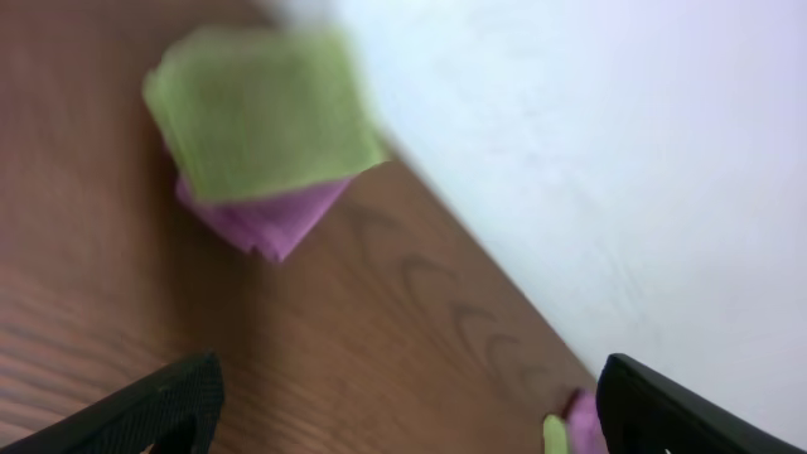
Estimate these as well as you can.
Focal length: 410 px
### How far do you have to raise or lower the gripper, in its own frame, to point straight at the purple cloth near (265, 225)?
down: 2.4 inches

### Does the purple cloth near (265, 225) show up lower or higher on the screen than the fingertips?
higher

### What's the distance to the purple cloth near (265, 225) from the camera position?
12.1 inches

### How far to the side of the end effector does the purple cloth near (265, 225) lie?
left: 4.2 inches

